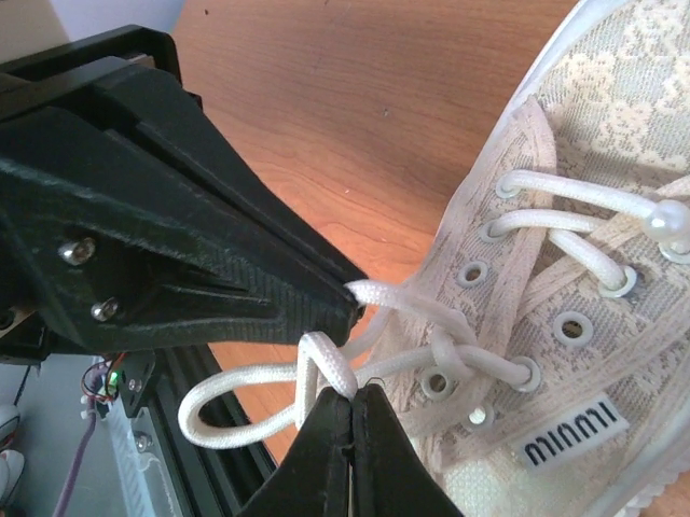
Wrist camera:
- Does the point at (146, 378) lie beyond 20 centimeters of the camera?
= Yes
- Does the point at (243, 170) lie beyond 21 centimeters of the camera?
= No
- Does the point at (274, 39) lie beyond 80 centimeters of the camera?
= No
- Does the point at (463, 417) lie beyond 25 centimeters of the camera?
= No
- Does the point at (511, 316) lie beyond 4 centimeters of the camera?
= Yes
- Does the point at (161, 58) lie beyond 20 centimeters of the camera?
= No
